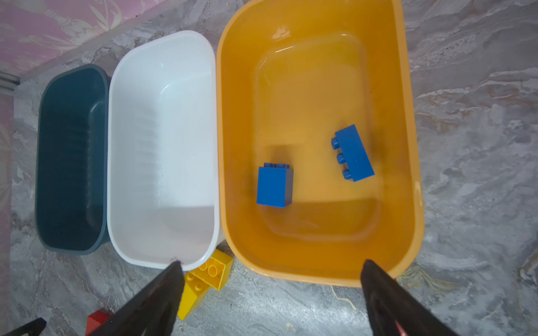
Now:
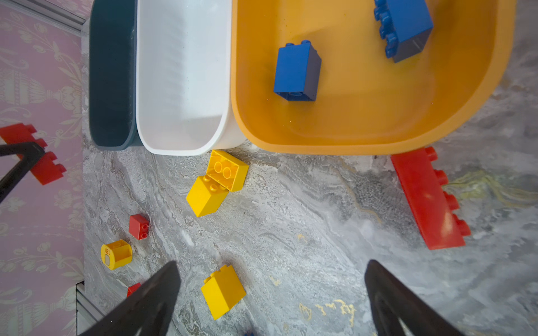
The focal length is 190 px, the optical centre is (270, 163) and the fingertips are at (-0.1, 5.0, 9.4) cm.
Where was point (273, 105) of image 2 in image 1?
[255, 211]
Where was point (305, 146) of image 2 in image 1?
[289, 275]
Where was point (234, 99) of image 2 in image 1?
[224, 219]
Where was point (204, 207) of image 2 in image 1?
[189, 310]
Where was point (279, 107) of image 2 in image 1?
[259, 209]
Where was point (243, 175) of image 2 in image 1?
[229, 268]
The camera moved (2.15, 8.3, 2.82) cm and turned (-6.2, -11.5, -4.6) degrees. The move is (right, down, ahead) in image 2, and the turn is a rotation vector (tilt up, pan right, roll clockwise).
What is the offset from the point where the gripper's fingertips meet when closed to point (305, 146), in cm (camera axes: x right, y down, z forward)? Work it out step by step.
In image 1: (289, 275)
Lens distortion: small, but non-square pixels can throw off triangulation
Depth ~ 13.1 cm
Right of the camera = (x - centre x) * depth / focal length = (305 - 270) * 13.1 / 190 = 2.4 cm
Down from the camera = (y - centre y) * depth / focal length = (146 - 163) * 13.1 / 190 = -1.2 cm
From the fingertips = (right, down, depth) - fingertips = (2.4, -1.2, 13.1) - (-0.1, 5.0, 9.4) = (2.5, -6.2, 3.7) cm
Would the fingertips close on that exact spot? no
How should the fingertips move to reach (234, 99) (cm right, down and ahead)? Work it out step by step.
In image 1: (224, 219)
Lens distortion: small, but non-square pixels can throw off triangulation
Depth ~ 16.2 cm
Right of the camera ~ -3.1 cm
Down from the camera ~ -5.1 cm
From the fingertips = (right, down, depth) - fingertips = (-3.1, -5.1, 16.2) - (-0.1, 5.0, 9.4) = (-3.0, -10.1, 6.8) cm
Would the fingertips close on that exact spot? no
